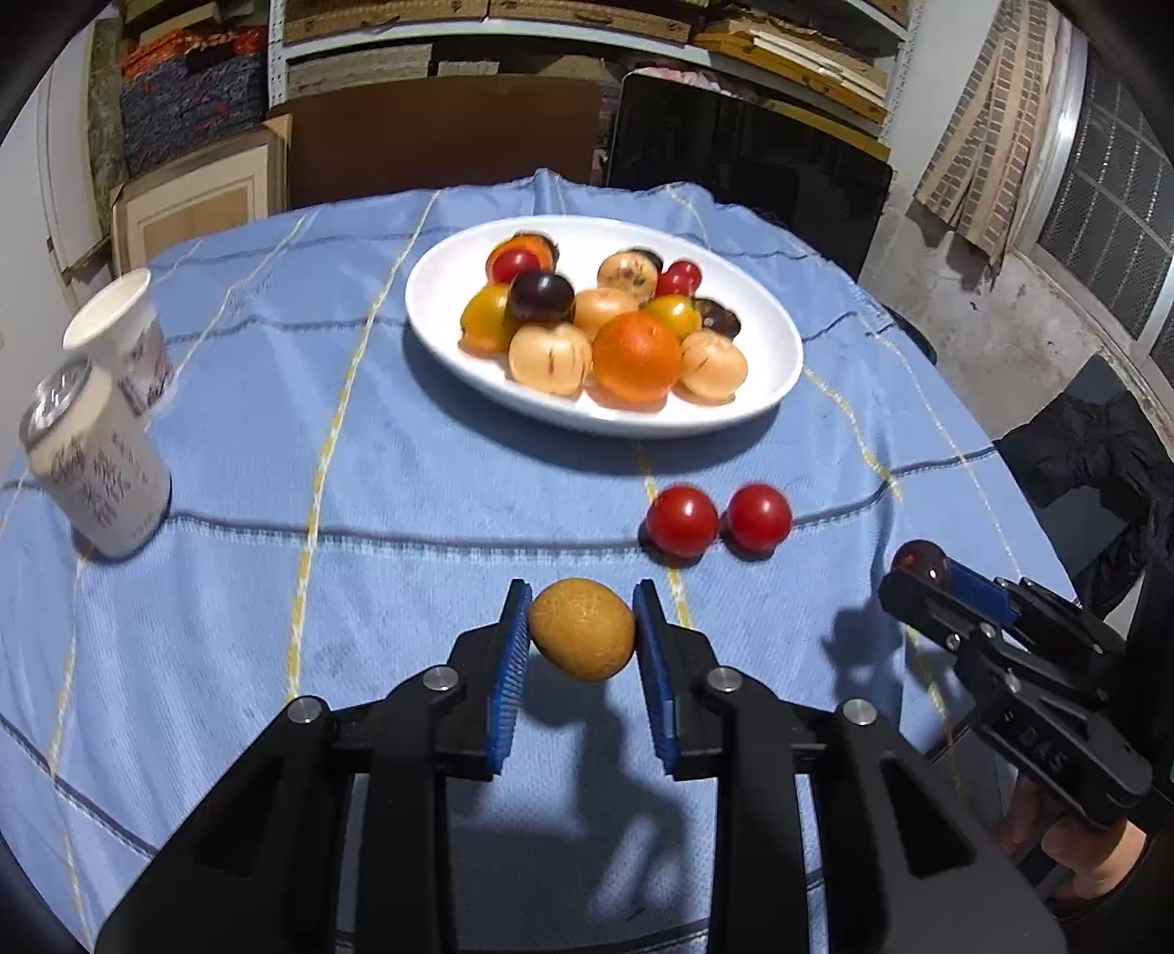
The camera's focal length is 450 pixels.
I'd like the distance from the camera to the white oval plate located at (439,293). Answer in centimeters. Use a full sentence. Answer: The white oval plate located at (439,293) lies at roughly 26.1 centimeters from the camera.
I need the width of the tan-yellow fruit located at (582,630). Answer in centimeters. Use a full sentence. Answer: The physical width of the tan-yellow fruit located at (582,630) comes out to 2.8 centimeters.
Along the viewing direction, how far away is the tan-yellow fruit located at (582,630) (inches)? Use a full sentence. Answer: In this image, the depth of the tan-yellow fruit located at (582,630) is roughly 4.0 inches.
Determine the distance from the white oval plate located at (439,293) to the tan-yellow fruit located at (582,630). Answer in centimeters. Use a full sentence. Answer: The vector from the white oval plate located at (439,293) to the tan-yellow fruit located at (582,630) has a length of 24.1 centimeters.
